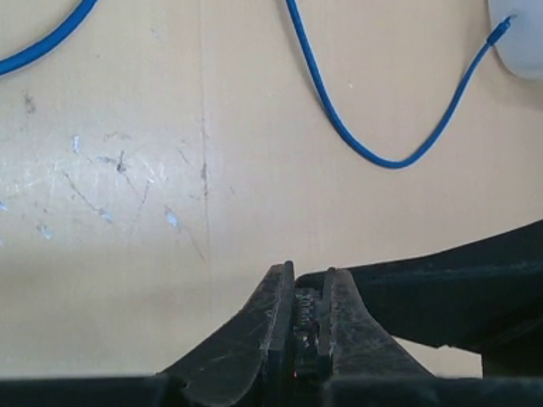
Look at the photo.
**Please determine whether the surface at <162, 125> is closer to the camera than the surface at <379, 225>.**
yep

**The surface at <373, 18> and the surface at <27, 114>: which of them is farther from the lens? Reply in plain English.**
In this photo, of the surface at <373, 18> and the surface at <27, 114>, the more distant one is the surface at <373, 18>.

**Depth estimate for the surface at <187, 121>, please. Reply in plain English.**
The surface at <187, 121> is at a depth of 33.7 centimetres.

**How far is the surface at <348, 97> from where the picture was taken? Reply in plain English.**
Looking through the camera, the surface at <348, 97> is about 43.2 centimetres away.

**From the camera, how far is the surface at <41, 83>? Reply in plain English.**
The depth of the surface at <41, 83> is 28.4 centimetres.

